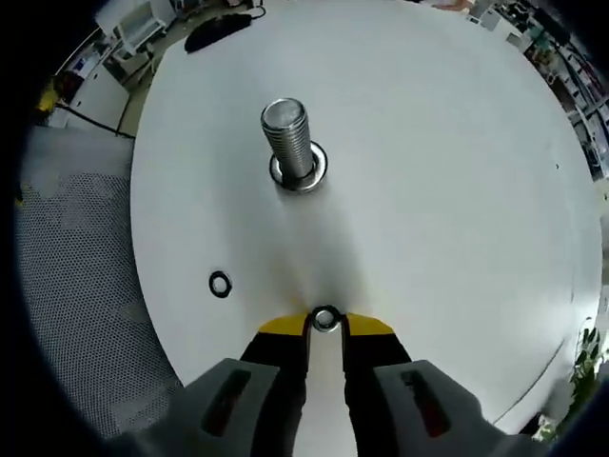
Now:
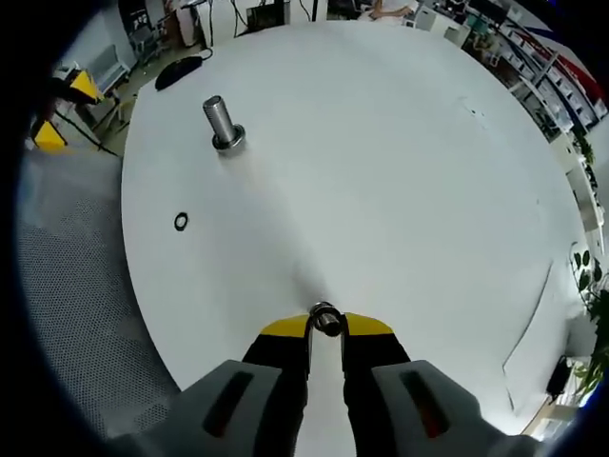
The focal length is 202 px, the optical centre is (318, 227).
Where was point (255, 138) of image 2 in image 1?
[340, 171]
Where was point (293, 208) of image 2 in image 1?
[384, 304]
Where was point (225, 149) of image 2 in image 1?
[293, 190]
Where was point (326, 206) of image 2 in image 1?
[422, 304]
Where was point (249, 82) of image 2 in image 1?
[324, 61]
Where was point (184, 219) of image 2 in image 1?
[222, 284]
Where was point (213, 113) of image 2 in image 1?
[285, 142]
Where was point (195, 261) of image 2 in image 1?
[242, 342]
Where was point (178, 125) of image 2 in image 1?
[211, 111]
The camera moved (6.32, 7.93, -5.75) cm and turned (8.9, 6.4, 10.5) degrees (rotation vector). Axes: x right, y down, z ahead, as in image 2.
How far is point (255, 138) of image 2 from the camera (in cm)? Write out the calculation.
Match in image 1: (340, 171)
Lens distortion: too large to triangulate
Estimated depth: about 19.8 cm
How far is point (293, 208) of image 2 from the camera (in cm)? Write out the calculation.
Match in image 1: (384, 304)
Lens distortion: too large to triangulate
Estimated depth: about 17.6 cm
